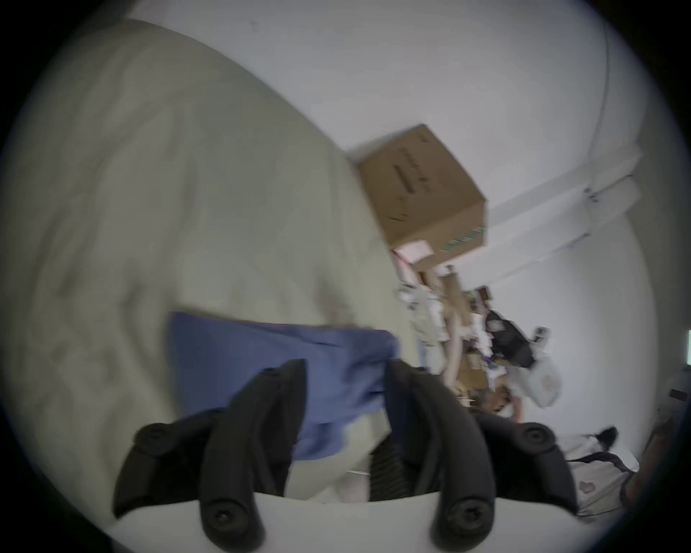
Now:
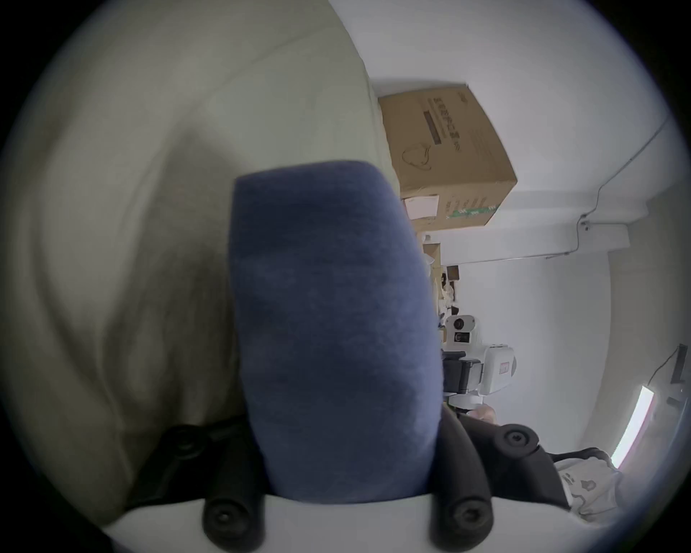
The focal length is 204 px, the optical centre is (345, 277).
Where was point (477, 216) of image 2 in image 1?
[471, 241]
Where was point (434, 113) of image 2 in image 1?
[403, 164]
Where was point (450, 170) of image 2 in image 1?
[425, 214]
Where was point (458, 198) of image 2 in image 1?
[440, 235]
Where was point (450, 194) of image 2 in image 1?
[432, 234]
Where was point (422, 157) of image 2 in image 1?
[401, 209]
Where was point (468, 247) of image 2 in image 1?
[489, 263]
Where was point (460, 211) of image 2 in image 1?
[451, 242]
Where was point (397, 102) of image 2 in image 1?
[374, 163]
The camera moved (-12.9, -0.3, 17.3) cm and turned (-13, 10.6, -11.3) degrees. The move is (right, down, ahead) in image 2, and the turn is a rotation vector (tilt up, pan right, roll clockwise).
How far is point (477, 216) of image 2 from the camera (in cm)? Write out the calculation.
Same point in image 1: (471, 241)
Lens distortion: too large to triangulate
Estimated depth ≈ 87.4 cm
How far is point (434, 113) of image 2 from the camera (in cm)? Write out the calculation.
Same point in image 1: (403, 164)
Lens distortion: too large to triangulate
Estimated depth ≈ 66.9 cm
